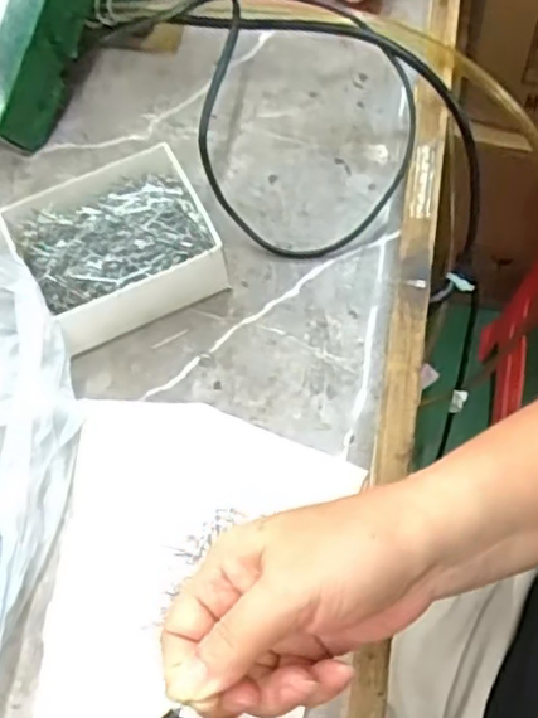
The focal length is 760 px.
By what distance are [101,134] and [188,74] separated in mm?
70

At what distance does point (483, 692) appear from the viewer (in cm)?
37.6

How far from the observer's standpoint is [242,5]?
473mm

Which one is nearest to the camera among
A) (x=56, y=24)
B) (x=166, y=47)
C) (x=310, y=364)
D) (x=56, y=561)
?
(x=56, y=561)

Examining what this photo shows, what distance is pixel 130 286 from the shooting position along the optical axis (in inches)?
16.05

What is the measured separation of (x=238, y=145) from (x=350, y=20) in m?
0.094

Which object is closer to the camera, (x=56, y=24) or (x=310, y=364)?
(x=310, y=364)

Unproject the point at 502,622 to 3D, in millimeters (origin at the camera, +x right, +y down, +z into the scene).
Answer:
(124, 140, 384)

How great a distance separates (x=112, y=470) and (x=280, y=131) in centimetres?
23.8

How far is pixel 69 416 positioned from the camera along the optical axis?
0.396m

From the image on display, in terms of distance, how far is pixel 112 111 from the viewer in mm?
517

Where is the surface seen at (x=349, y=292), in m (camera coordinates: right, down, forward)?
(0.046, -0.036, 0.444)

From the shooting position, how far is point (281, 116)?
50.6cm

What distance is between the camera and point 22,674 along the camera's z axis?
1.157 feet

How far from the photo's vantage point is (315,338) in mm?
432

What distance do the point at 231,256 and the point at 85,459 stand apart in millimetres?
144

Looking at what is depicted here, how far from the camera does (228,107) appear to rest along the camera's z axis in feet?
1.673

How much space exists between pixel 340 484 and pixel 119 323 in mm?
149

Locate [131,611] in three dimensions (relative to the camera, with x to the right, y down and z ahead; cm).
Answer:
(-6.7, 12.3, 36.1)

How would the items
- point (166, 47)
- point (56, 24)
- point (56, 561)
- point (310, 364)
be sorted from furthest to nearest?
point (166, 47) > point (56, 24) > point (310, 364) > point (56, 561)

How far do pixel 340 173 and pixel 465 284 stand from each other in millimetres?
125

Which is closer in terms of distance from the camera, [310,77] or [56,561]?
[56,561]

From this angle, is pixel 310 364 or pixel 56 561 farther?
pixel 310 364
